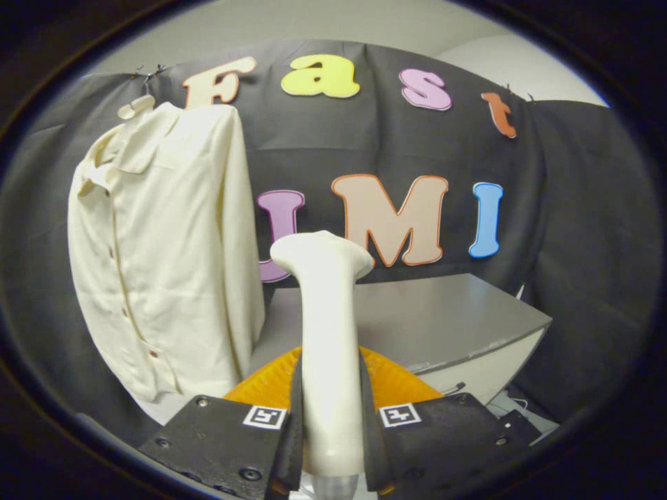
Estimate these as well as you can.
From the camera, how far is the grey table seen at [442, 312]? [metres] About 0.379 m.
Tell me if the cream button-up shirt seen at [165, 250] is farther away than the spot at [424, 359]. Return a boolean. False
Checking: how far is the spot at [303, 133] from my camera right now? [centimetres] About 54.2 cm.
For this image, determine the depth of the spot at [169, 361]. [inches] About 9.4 in.
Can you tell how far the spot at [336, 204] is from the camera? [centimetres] About 59.8 cm.
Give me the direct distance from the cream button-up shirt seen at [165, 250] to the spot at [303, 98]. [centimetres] About 59.3 cm.
